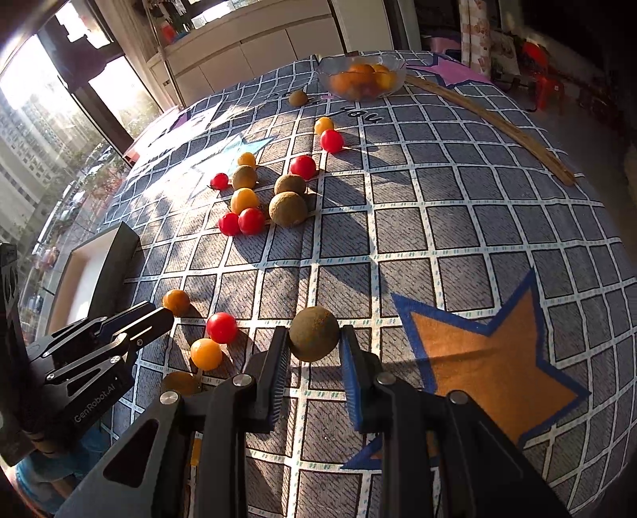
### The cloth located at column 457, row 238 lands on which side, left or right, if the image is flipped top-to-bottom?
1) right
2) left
1

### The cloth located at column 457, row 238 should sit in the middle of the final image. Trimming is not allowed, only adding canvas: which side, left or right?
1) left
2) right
2

